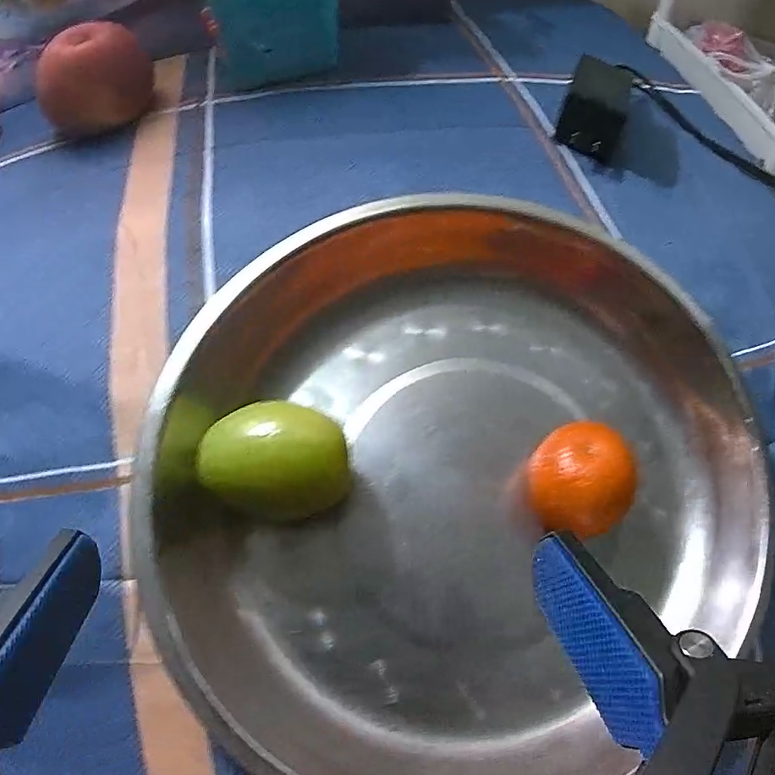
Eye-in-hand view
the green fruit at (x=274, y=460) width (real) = 50 mm
